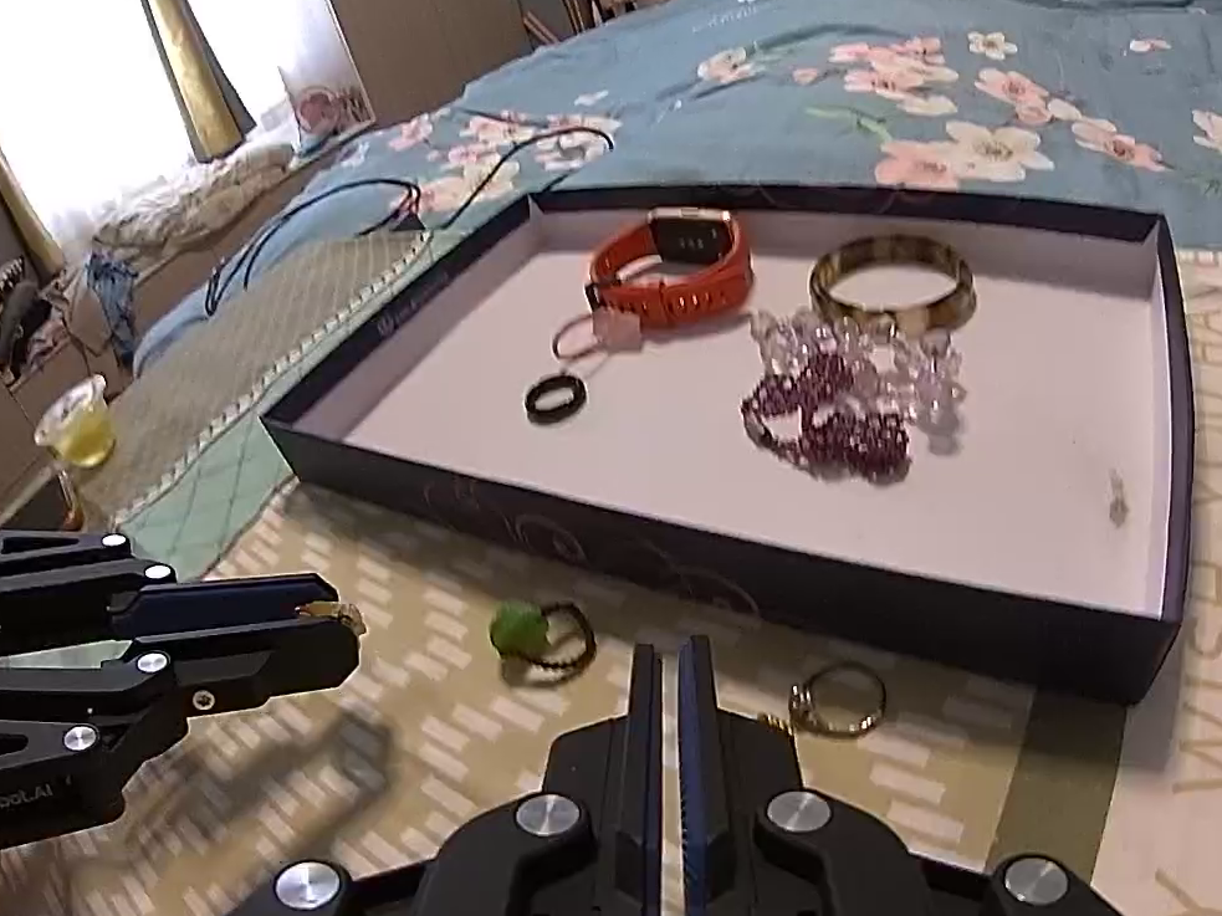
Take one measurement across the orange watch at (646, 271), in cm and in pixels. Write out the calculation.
Real span ≈ 6.4 cm
Endpoints: (588, 283), (749, 251)
Span in pixels = √((749 − 588)² + (283 − 251)²) = 164 px
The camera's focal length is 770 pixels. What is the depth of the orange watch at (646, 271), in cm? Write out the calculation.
Distance from the camera = focal length × real span ÷ span in pixels = 770 × 6.4 ÷ 164 = 30.0 cm
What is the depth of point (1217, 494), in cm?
17.2
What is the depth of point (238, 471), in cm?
30.2
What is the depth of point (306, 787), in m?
0.178
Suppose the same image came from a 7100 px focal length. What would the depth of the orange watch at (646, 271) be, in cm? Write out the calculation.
Distance from the camera = focal length × real span ÷ span in pixels = 7100 × 6.4 ÷ 164 = 277.1 cm
